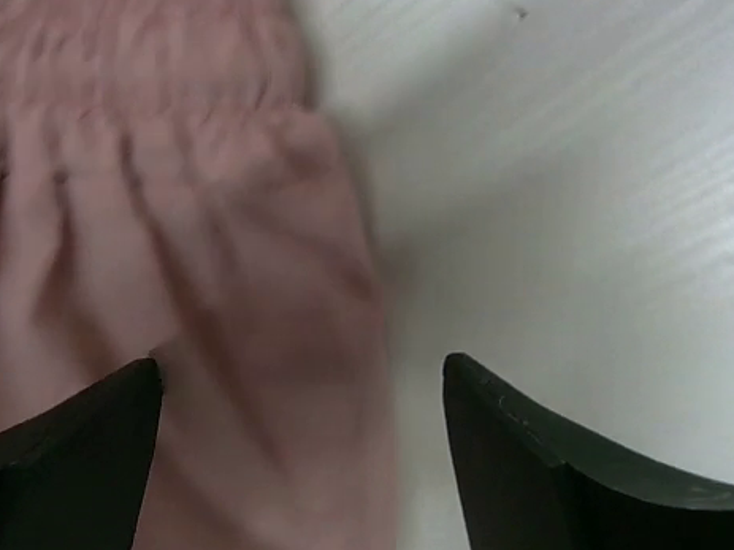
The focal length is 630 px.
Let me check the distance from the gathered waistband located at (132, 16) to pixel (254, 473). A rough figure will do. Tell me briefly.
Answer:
I get 0.12 metres.
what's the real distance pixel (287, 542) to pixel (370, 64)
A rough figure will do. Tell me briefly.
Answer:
~0.13 metres
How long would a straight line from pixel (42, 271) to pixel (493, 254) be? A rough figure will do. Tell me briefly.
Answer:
About 0.11 metres, straight-line.
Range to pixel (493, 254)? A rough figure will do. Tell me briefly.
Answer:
0.16 metres or so.
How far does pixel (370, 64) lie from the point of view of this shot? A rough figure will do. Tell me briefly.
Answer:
Approximately 0.14 metres.
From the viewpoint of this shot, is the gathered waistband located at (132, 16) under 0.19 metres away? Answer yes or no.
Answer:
yes
